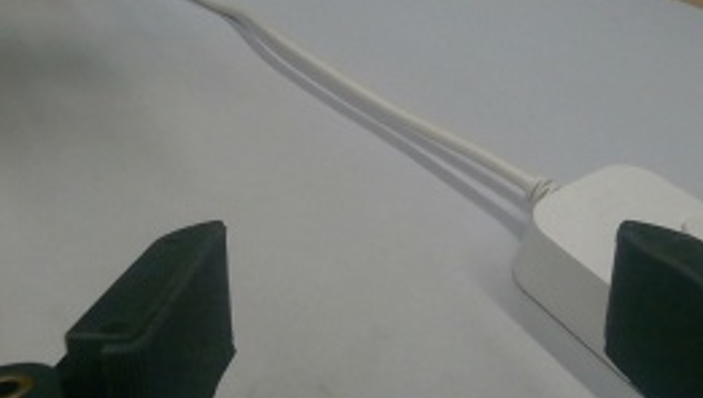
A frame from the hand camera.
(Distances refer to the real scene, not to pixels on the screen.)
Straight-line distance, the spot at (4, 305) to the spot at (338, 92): eight inches.
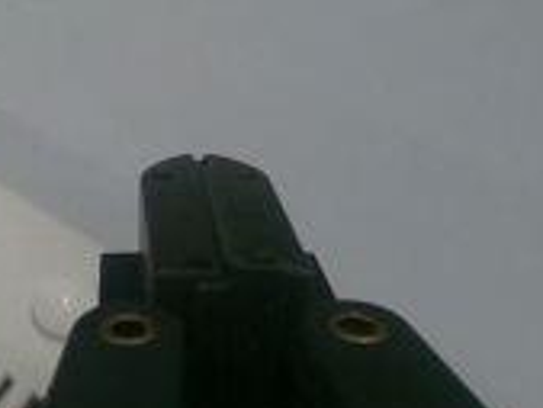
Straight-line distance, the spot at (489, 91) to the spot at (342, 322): eight inches.
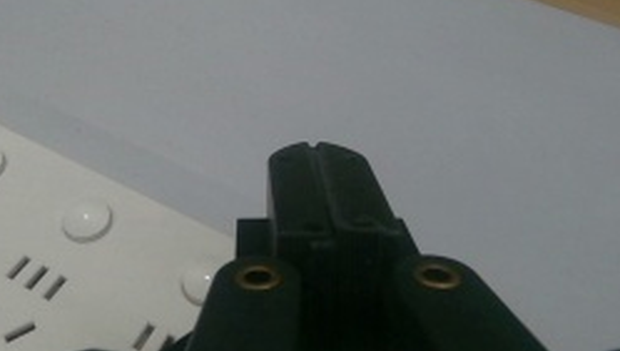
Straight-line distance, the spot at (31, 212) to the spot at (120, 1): six inches.
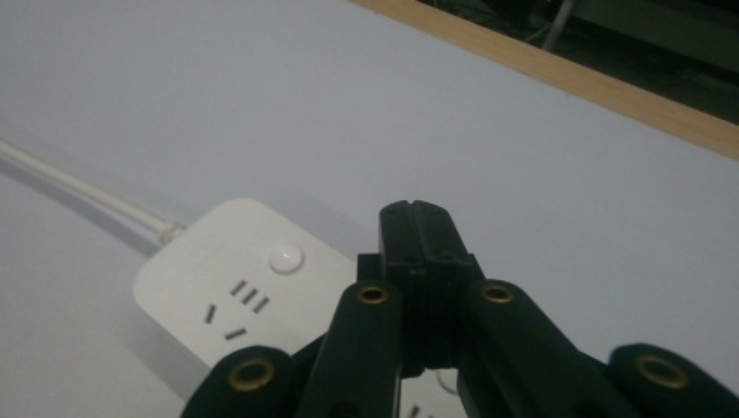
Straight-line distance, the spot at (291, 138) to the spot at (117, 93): five inches.
